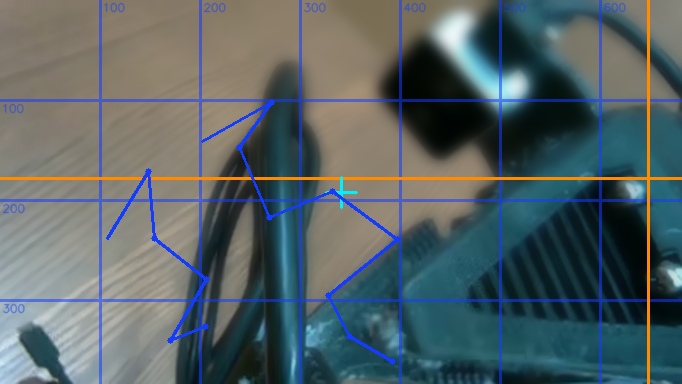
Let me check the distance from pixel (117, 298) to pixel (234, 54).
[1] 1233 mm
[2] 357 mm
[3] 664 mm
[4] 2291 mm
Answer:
[2] 357 mm
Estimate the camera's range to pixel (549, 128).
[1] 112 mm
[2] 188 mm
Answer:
[2] 188 mm
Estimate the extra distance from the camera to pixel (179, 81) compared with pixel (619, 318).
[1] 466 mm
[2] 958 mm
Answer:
[1] 466 mm
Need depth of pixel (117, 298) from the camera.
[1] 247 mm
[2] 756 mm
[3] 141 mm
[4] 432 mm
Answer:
[4] 432 mm
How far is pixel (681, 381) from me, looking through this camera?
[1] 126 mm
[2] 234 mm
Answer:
[1] 126 mm
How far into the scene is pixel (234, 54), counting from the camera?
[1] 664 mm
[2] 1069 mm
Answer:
[1] 664 mm
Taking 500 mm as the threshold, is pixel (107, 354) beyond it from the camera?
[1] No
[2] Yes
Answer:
[1] No
